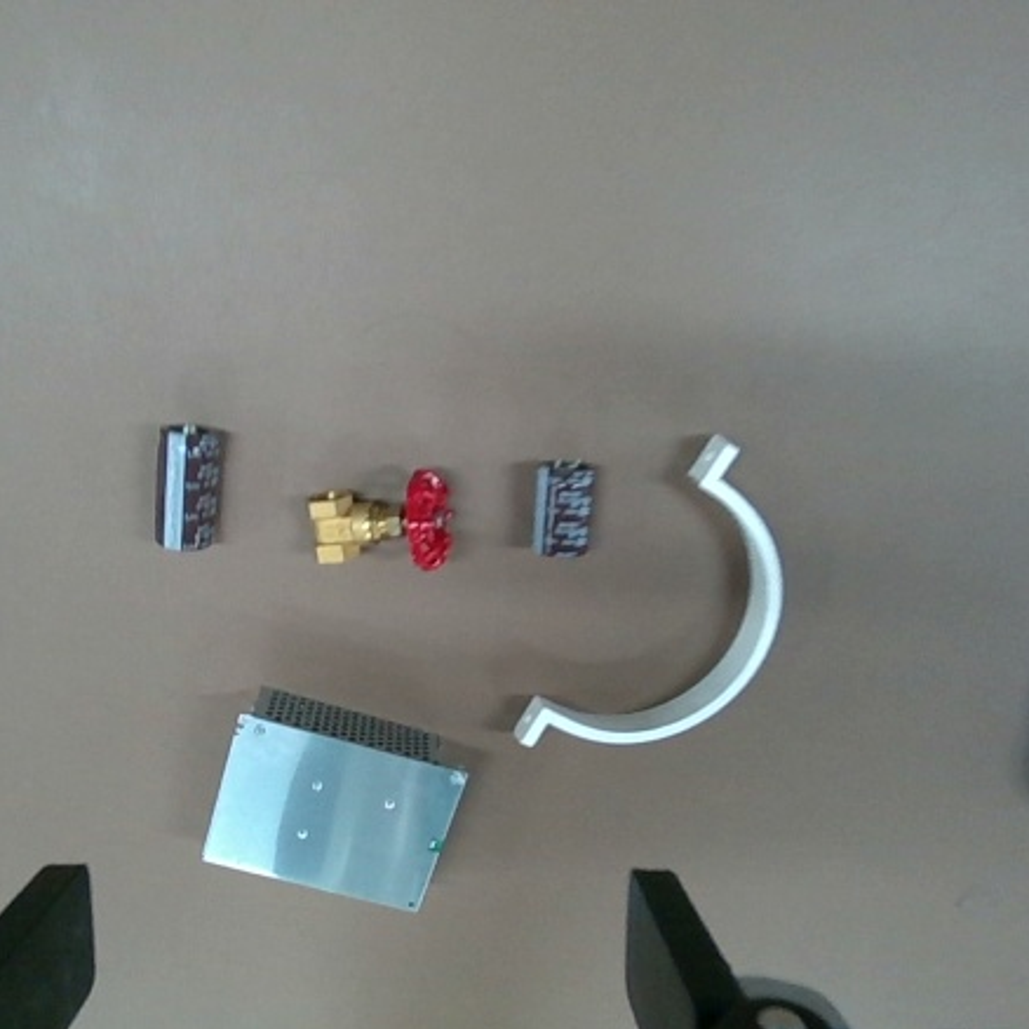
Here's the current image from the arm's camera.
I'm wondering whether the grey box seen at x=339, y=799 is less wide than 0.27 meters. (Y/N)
Y.
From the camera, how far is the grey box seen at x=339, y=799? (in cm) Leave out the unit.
50.8
